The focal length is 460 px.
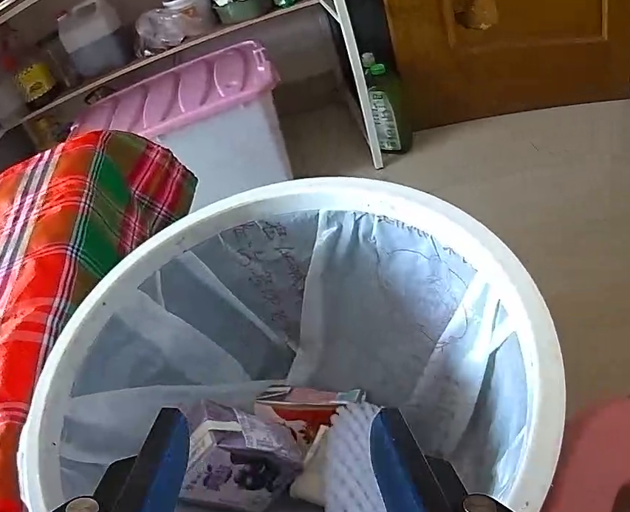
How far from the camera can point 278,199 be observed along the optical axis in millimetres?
256

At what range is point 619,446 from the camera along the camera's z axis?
385 mm

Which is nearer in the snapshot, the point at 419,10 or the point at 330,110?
the point at 419,10

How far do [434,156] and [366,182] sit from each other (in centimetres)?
91.6

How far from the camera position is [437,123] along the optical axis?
115.7 cm

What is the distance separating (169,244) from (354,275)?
0.11 meters

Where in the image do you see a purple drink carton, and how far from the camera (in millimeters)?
(238,460), 225 millimeters

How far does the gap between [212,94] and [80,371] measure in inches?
31.15

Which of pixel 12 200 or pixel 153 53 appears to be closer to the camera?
pixel 12 200

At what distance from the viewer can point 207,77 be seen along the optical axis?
0.96m

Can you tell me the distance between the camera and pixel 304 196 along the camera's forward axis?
254 millimetres

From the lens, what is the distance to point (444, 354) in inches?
9.03

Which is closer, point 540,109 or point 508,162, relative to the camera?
point 508,162

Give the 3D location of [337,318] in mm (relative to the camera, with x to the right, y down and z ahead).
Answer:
(15, 40, 294)

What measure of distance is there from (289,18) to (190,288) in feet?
3.71

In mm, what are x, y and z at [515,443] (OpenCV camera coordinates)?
(75, 66, 145)

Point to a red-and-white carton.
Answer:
[307, 403]

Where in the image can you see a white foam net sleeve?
(354,498)

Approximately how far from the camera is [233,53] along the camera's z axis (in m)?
1.05

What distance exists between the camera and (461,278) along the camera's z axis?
21.2cm
